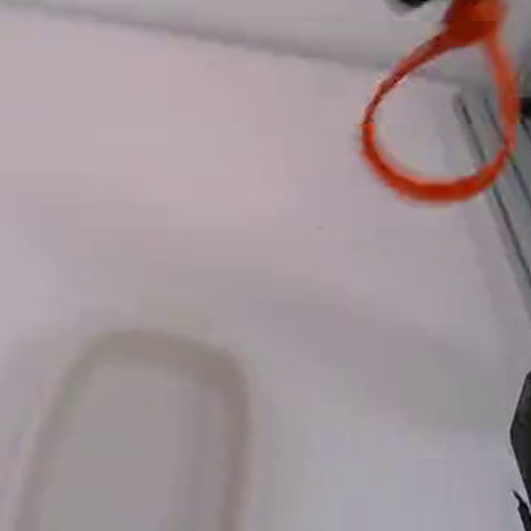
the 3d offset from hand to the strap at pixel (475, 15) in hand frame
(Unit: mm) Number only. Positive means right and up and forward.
(42, 53, 32)
